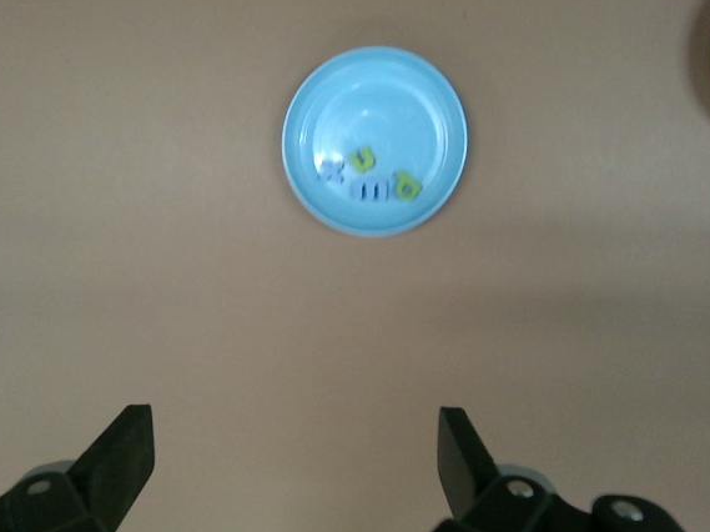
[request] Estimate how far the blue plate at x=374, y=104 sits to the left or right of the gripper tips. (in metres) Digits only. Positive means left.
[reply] -0.064
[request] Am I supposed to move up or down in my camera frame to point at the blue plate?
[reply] up
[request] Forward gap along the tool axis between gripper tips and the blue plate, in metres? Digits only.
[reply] 0.390
